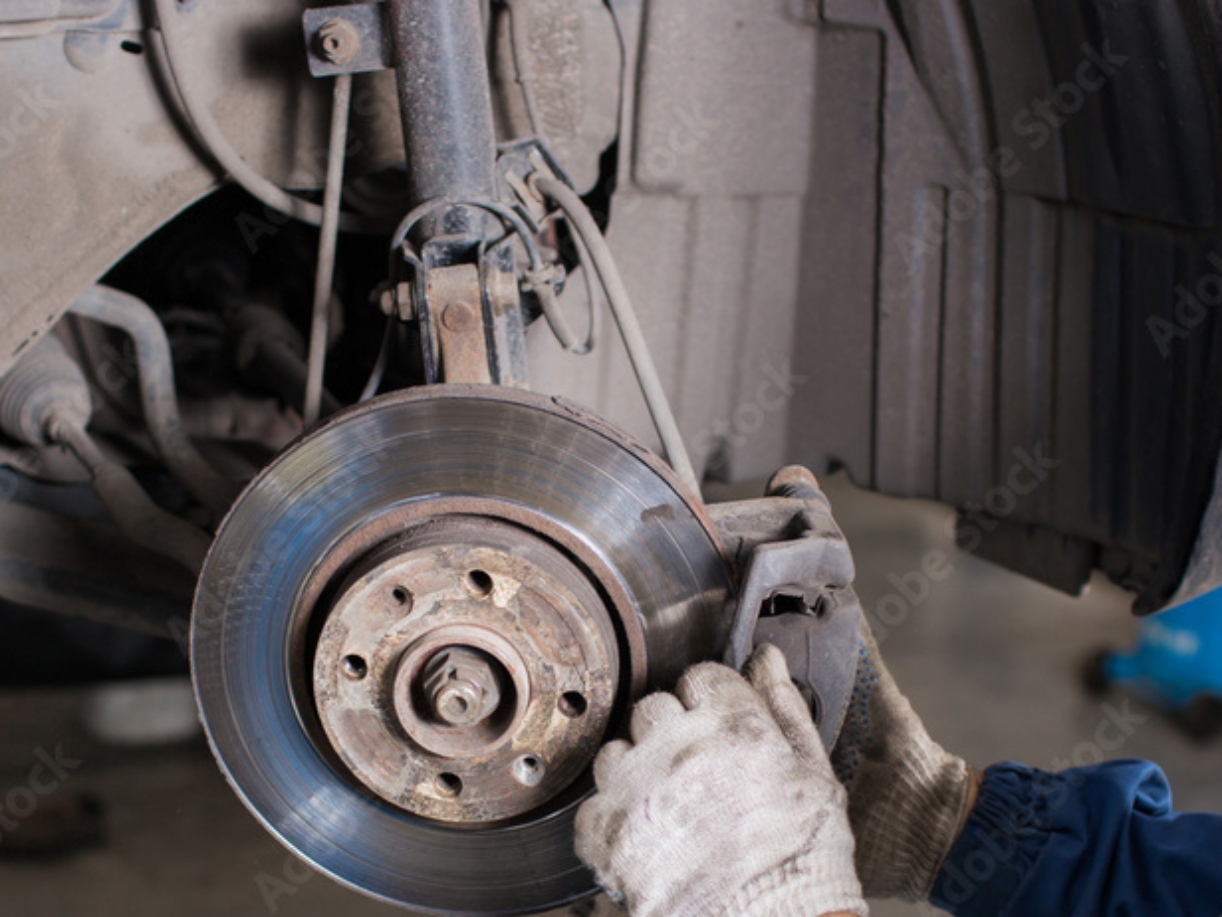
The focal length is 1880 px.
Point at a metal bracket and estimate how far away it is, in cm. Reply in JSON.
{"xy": [796, 592], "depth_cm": 96.7}
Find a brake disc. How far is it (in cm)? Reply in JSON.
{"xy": [445, 640], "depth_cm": 95.4}
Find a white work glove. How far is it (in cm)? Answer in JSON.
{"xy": [721, 820], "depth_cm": 89.6}
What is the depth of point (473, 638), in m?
0.953
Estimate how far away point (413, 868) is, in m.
1.031
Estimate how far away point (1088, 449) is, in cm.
126.3
